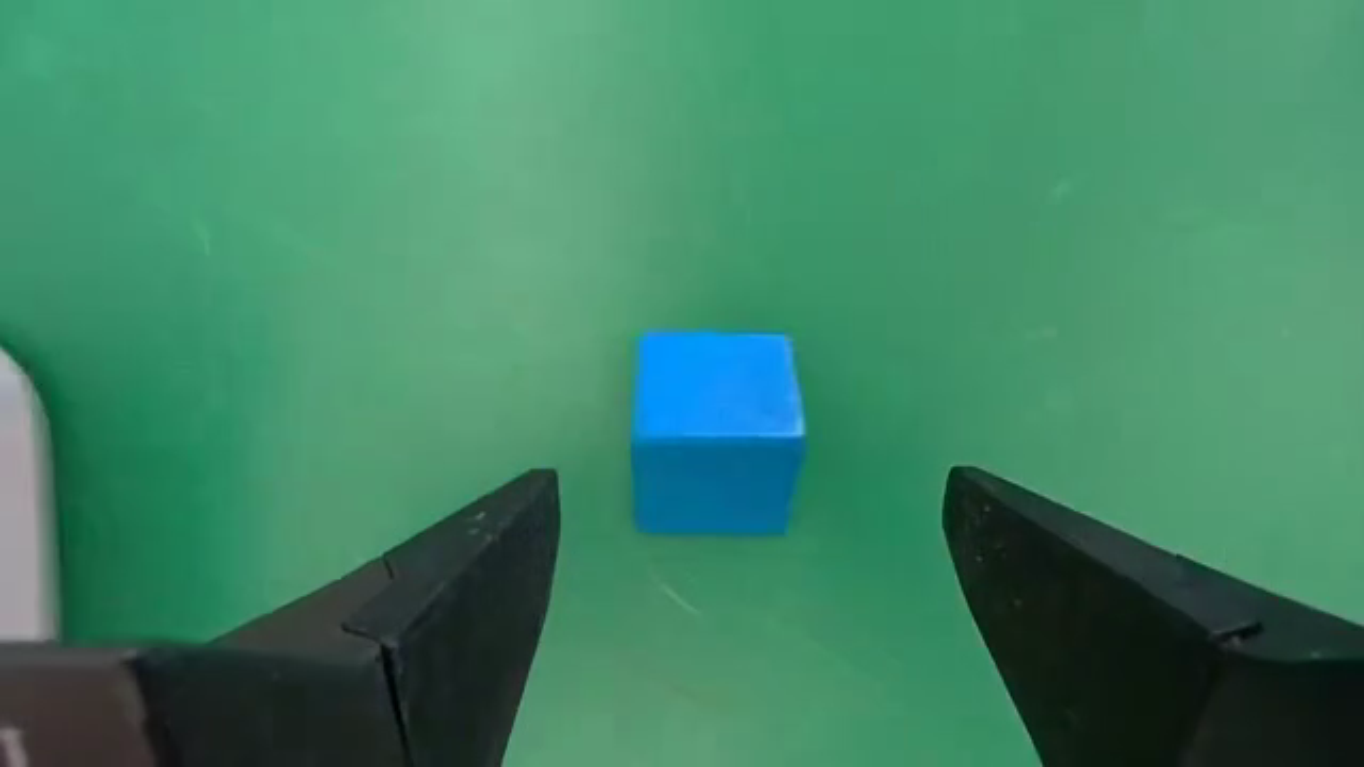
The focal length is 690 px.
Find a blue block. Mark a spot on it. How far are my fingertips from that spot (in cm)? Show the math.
Where the fingertips would meet: pixel (751, 510), depth ≈ 11.0 cm
Blue block: pixel (717, 439), depth ≈ 11.7 cm
Ahead = object depth − fingertip depth = 11.7 − 11.0 = 0.7 cm
Right of the fingertips ≈ -0.5 cm
Down from the fingertips ≈ -1.1 cm
Distance = √(ahead² + right² + down²) = √(0.7² + (-0.5)² + (-1.1)²) = 1.4 cm
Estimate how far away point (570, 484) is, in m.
0.144
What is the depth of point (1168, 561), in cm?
7.2
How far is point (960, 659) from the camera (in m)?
0.150
